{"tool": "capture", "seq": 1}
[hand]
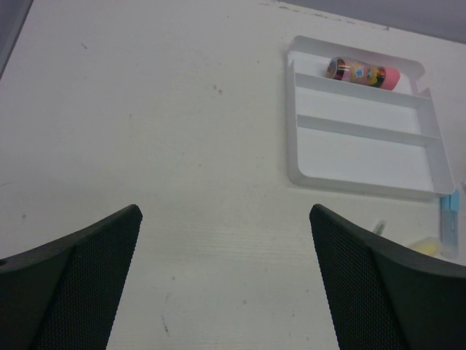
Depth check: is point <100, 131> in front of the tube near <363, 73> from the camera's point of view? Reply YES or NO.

YES

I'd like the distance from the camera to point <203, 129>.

about 16.7in

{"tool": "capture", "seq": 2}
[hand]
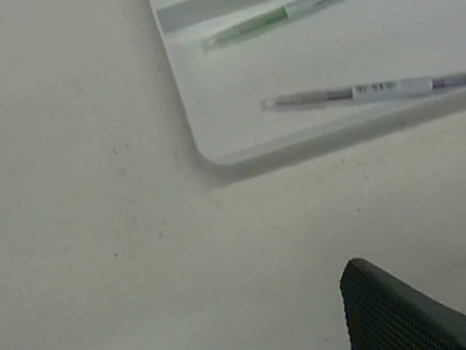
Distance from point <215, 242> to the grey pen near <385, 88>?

about 5.4in

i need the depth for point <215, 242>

about 14.0in

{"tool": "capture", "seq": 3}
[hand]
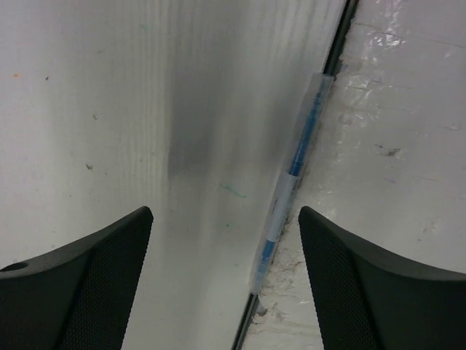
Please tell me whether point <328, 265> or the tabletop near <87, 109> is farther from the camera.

the tabletop near <87, 109>

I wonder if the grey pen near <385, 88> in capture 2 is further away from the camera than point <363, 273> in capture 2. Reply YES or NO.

YES

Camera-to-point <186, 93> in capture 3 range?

about 5.6in

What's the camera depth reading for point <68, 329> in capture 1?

about 3.3in

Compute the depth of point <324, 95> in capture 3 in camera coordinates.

about 5.4in

